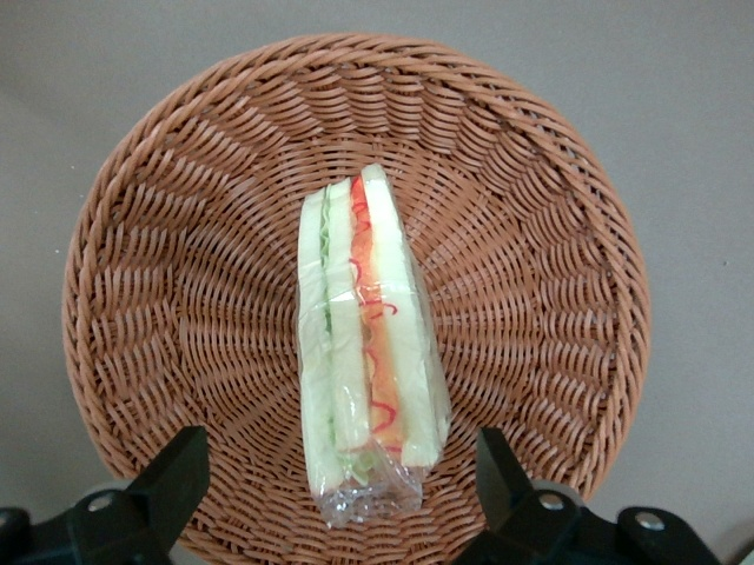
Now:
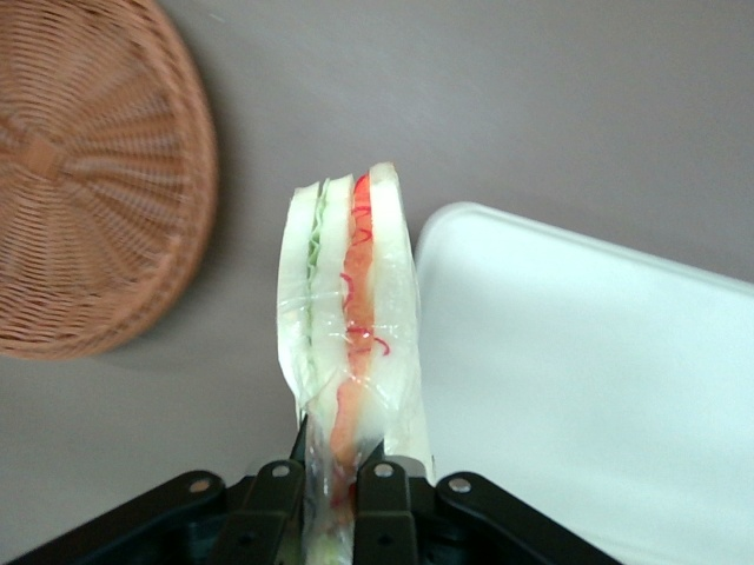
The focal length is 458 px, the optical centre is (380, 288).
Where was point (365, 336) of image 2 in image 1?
moved
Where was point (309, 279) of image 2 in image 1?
moved
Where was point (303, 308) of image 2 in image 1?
moved
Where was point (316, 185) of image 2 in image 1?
moved
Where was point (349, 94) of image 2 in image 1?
[731, 374]
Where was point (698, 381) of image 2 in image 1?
out of view
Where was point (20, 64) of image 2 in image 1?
hidden
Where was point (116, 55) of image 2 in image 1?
[502, 251]
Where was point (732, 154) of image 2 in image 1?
out of view
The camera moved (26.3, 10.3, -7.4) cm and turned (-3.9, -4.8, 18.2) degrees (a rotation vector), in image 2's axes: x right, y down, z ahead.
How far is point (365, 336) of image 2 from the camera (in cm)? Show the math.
Match in image 1: it moved, so can't triangulate
Depth ≈ 14.5 cm
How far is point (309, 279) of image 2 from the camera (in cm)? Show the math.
Match in image 1: it moved, so can't triangulate
Depth ≈ 16.1 cm
